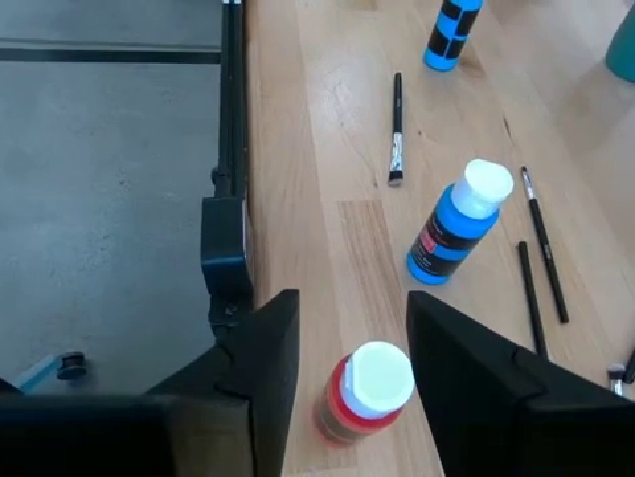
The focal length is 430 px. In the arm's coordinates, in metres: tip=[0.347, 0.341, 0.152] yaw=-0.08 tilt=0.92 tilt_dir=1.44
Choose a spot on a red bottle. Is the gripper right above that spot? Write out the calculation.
Red bottle: at (367, 388)
Where the gripper would land: (329, 390)
Error right in the image ≈ 0.011 m
Error up in the image ≈ -0.005 m
Image right, in the arm's axes = (cos(yaw), sin(yaw)) = (cos(-0.08), sin(-0.08)) = (0.997, -0.080)
Image up, in the arm's axes = (-sin(yaw), cos(yaw)) = (0.080, 0.997)
Move = error right × image right + error up × image up = 0.011 × (0.997, -0.080) + (-0.005) × (0.080, 0.997) = (0.011, -0.006) m
New position = tip + move = (0.347, 0.341) + (0.011, -0.006) = (0.358, 0.335) m
Distance to move = √(0.011² + (-0.006)²) = 0.013 m
Lined up (within 0.02 m)? 0.013 < 0.02, so yes
